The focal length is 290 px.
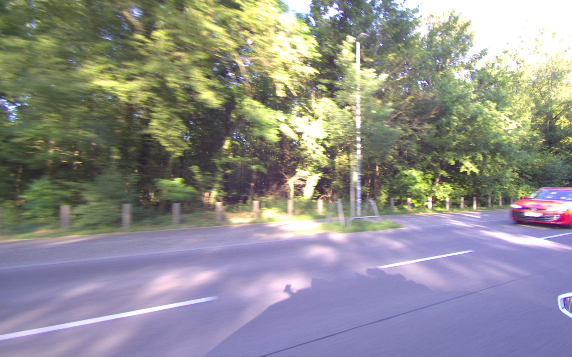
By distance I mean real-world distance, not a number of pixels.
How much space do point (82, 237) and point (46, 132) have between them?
19.8ft

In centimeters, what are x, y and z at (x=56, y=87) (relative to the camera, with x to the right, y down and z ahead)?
(-610, -237, 772)

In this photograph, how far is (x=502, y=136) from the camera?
18.6m

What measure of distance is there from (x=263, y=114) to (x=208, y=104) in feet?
12.5

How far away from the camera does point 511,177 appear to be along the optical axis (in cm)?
2511

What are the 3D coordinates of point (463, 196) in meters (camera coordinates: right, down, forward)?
(13.99, 1.19, 23.41)

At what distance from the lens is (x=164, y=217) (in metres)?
11.4

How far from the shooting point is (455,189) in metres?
20.7

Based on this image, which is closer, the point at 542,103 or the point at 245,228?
the point at 245,228

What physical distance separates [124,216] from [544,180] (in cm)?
3265

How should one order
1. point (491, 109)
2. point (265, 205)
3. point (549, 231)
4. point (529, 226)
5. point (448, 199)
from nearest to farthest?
point (549, 231) → point (529, 226) → point (265, 205) → point (491, 109) → point (448, 199)

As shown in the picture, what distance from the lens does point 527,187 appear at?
2400 cm

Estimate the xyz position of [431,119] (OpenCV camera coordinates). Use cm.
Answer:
(944, -388, 1931)

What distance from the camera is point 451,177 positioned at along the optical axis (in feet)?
74.3

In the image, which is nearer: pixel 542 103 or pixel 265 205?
pixel 265 205

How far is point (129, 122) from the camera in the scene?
431 inches

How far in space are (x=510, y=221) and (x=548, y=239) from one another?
4.39m

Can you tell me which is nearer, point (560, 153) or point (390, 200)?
point (390, 200)

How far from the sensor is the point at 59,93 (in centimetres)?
817

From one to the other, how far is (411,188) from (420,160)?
1827 mm

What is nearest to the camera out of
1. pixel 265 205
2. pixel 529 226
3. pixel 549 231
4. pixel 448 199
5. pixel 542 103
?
pixel 549 231

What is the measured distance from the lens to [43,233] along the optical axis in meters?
8.74

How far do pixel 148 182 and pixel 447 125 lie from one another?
17728 millimetres
